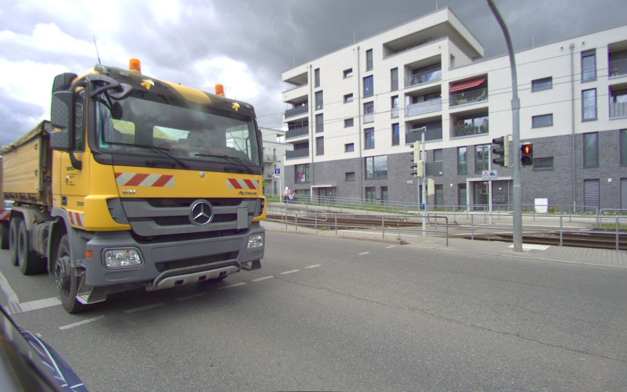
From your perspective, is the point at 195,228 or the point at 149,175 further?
the point at 195,228

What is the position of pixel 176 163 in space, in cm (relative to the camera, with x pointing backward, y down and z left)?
(-422, -39, 171)

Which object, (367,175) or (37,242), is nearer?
(37,242)

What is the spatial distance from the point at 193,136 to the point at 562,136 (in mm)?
29239

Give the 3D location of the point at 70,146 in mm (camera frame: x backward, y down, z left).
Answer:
(-3868, -560, 2834)

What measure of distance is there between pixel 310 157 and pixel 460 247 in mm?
34082

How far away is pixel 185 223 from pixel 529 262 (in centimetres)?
737

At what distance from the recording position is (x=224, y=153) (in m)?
4.98

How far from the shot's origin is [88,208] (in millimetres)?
3572

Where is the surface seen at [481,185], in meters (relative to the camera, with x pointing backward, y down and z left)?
(-31.47, -0.91, -16.69)

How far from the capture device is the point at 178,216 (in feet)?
14.2

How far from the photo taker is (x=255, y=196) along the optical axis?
17.3 feet

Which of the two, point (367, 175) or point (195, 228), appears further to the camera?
point (367, 175)

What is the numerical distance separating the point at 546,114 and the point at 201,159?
30.0 m

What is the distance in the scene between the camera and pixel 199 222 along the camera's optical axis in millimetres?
4443

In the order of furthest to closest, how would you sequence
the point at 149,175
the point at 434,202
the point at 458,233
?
the point at 434,202 → the point at 458,233 → the point at 149,175

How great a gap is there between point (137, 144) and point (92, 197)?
2.25 meters

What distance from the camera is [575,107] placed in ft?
80.6

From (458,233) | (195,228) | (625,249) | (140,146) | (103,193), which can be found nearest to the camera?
(103,193)

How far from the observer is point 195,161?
4.40 meters

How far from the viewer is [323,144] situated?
41.2 meters

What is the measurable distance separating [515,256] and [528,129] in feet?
77.4

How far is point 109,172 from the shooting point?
376 cm
